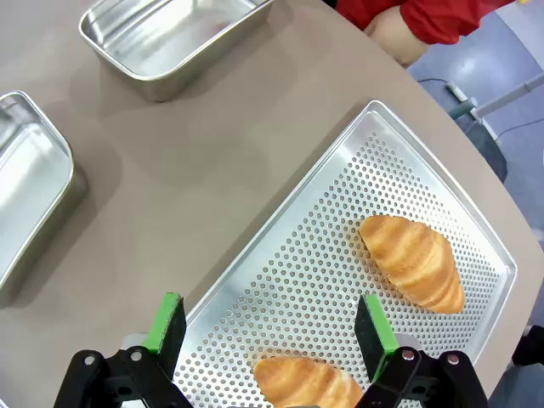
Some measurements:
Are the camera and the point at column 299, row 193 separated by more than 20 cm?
Yep

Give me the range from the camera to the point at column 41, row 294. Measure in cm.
Around 21.5 cm

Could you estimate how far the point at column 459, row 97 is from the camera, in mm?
Around 1466 mm

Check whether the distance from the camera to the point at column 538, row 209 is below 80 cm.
Nope

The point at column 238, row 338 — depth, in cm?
Around 24.7 cm

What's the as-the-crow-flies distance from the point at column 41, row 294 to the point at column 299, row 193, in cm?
Around 25.8 cm

